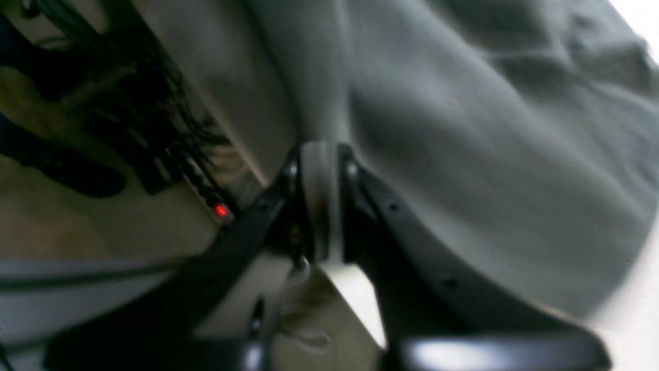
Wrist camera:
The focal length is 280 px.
Question: Please report the distance between the lens and the point at (517, 61).
[A] 11.5 in
[B] 7.8 in
Answer: B

Question: Say which is more distant from the camera: the point at (564, 49) or the point at (429, 253).
[A] the point at (564, 49)
[B] the point at (429, 253)
Answer: A

Question: Assess if the point at (496, 61) is at a larger distance from the camera than the point at (446, 260).
[A] Yes
[B] No
Answer: A

